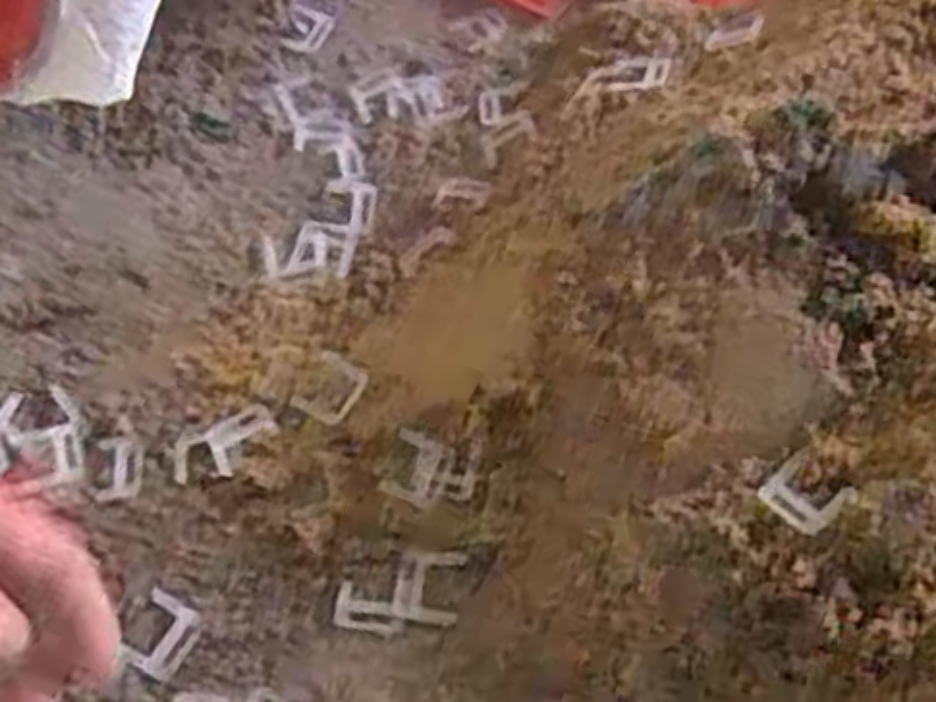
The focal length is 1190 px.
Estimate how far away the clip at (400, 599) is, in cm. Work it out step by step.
Opposite edges: (332, 610), (457, 616)
Real size ≈ 5.6 cm
Size in pixels = sqrt((457 - 332)^2 + (616 - 610)^2) = 125 px
Depth = focal length * real size / size in pixels = 1190 * 5.6 / 125 = 53.3 cm
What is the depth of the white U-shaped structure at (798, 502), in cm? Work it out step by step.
Opposite edges: (776, 469), (834, 520)
Real size ≈ 3.2 cm
Size in pixels = sqrt((834 - 776)^2 + (520 - 469)^2) = 77 px
Depth = focal length * real size / size in pixels = 1190 * 3.2 / 77 = 49.5 cm
